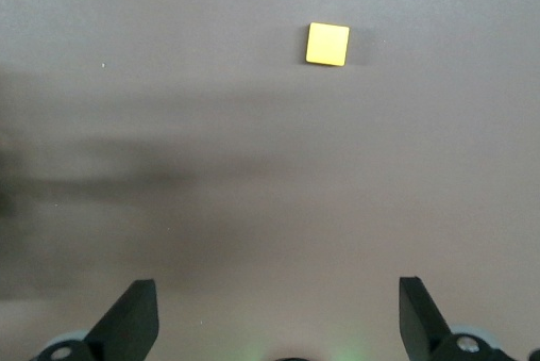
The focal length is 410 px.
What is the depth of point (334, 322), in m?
0.69
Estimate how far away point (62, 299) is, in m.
0.68
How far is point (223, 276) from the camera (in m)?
0.67
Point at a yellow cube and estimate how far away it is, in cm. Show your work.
Location: (327, 42)
Endpoints: (325, 63), (330, 25)
Size in the image = sqrt((330 - 325)^2 + (63 - 25)^2) = 38 px
Physical size: about 4.9 cm
Distance = focal length * physical size / size in the image = 410 * 4.9 / 38 = 52.9 cm
